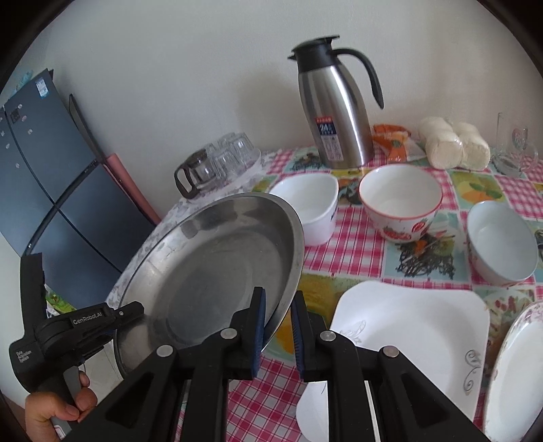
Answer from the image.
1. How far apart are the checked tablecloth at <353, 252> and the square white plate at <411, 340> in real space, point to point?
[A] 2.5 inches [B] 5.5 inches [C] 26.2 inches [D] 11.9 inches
[B] 5.5 inches
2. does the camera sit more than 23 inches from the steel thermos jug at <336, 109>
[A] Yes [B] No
[B] No
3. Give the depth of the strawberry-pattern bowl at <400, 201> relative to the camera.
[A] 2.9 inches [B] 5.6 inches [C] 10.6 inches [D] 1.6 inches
[C] 10.6 inches
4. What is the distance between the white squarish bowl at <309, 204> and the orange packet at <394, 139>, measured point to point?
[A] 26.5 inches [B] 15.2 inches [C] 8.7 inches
[C] 8.7 inches
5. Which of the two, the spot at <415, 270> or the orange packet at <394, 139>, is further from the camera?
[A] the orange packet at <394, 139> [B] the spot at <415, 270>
[A] the orange packet at <394, 139>
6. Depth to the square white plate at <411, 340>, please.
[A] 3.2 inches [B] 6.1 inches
[B] 6.1 inches
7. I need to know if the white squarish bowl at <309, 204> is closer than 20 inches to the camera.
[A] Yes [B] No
[A] Yes
